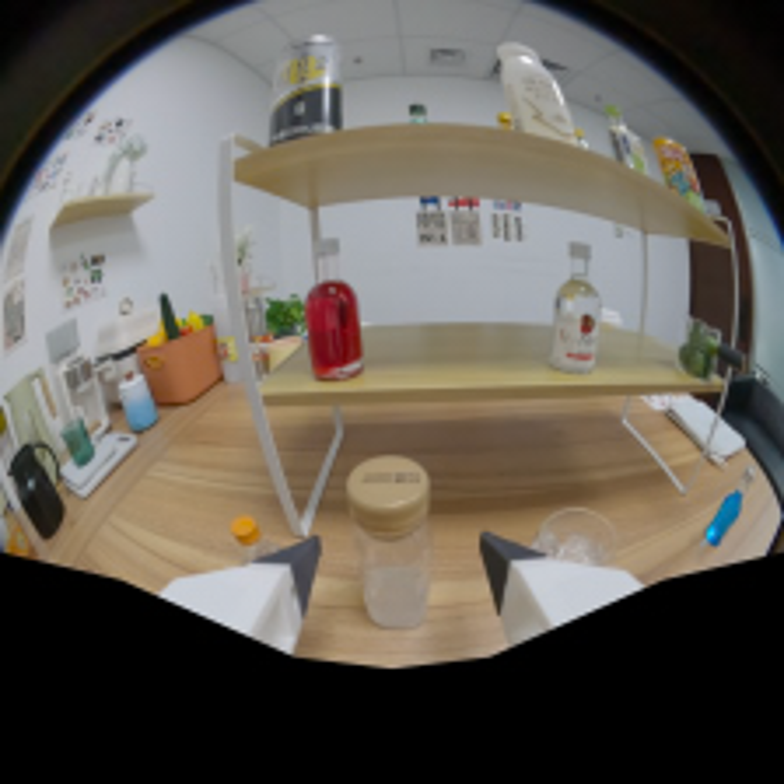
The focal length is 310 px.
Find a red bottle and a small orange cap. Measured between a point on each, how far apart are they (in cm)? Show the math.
Red bottle: at (330, 309), depth ≈ 19.6 cm
Small orange cap: at (246, 530), depth ≈ 16.4 cm
Gap across the image ≈ 15.1 cm
Depth gap = 19.6 − 16.4 = 3.2 cm
Straight-line distance = √(gap across the image² + depth gap²) = √(15.1² + 3.2²) = 15.4 cm
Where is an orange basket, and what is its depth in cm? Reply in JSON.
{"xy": [183, 369], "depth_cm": 55.1}
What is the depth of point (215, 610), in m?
0.055
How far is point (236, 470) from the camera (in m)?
0.374
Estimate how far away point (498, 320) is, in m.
1.962
